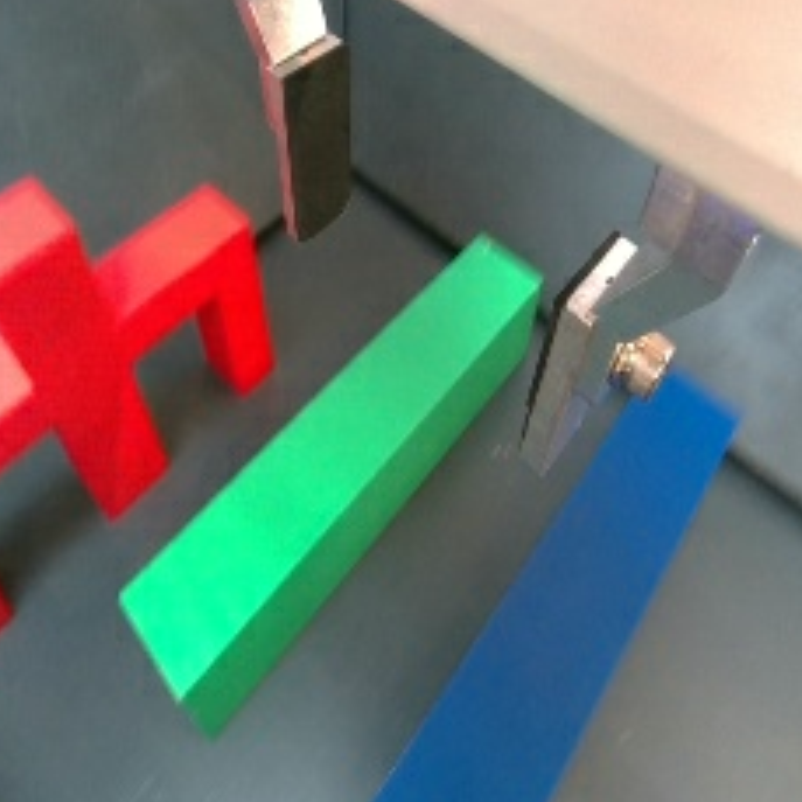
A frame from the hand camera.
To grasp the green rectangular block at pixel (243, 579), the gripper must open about 5.4 cm.
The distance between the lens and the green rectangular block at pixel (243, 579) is 18.5 cm.
